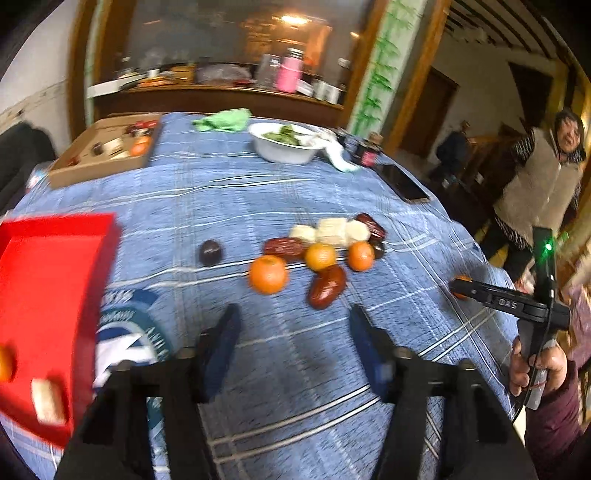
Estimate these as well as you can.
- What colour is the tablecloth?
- The tablecloth is blue.
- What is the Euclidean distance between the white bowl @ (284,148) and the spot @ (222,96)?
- 56.4cm
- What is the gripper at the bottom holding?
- Nothing.
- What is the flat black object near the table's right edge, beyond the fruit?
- A smartphone.
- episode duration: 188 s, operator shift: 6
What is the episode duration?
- The episode duration is 188 s.
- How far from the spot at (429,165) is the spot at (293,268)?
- 494.4cm
